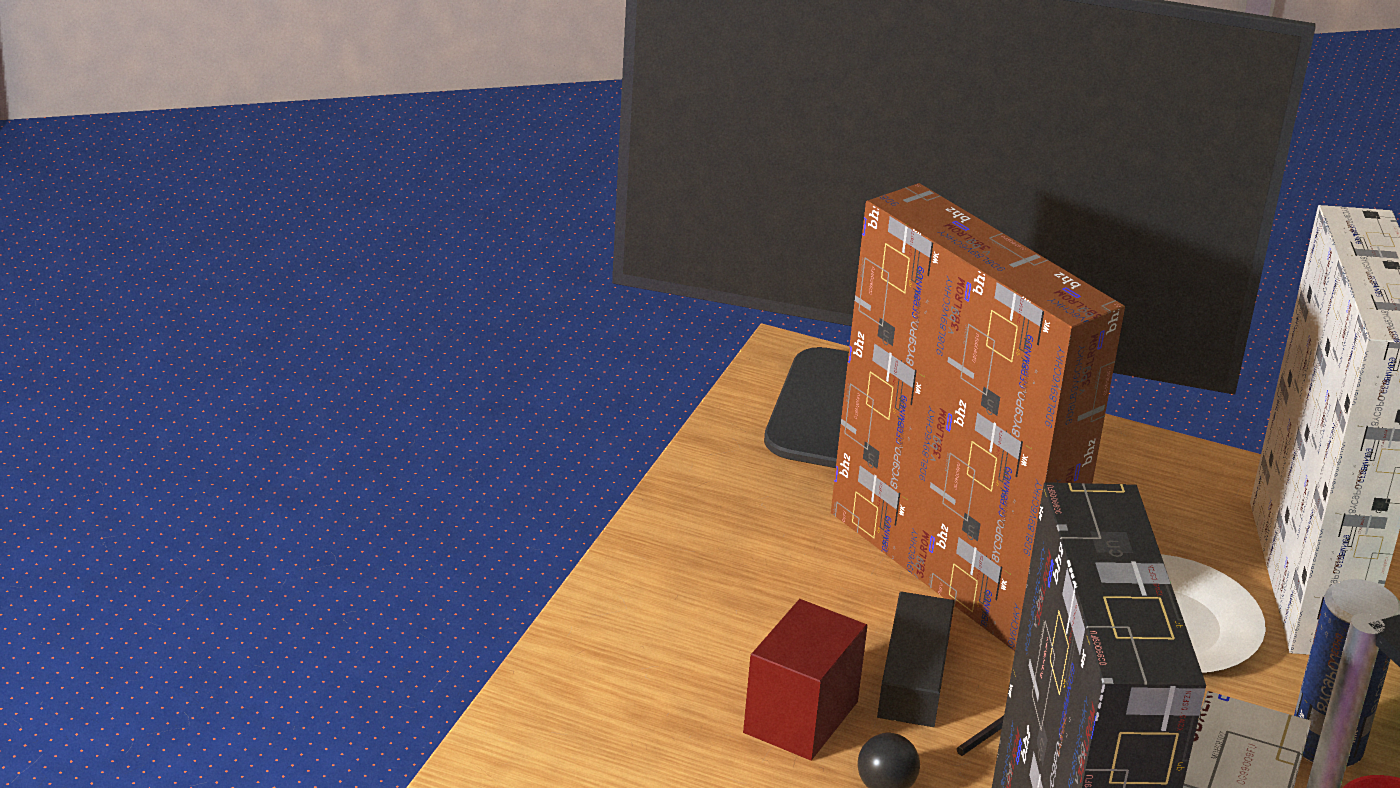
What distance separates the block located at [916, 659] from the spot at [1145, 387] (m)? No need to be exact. 1.7
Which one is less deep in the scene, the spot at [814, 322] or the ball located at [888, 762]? ball located at [888, 762]
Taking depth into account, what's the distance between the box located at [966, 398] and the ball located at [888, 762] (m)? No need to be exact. 0.3
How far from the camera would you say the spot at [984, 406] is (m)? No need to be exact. 1.7
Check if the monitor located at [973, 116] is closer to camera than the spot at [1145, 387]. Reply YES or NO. YES.
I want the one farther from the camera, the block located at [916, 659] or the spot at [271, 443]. spot at [271, 443]
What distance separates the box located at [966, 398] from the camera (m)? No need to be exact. 1.7
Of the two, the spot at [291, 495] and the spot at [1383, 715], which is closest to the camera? spot at [1383, 715]
